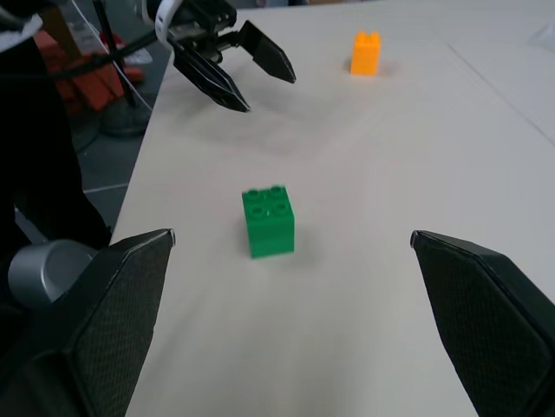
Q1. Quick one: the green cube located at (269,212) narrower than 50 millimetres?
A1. yes

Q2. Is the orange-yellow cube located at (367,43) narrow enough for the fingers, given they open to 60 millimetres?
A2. yes

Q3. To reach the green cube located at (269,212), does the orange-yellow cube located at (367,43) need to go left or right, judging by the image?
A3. left

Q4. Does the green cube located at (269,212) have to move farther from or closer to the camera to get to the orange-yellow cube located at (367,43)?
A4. farther

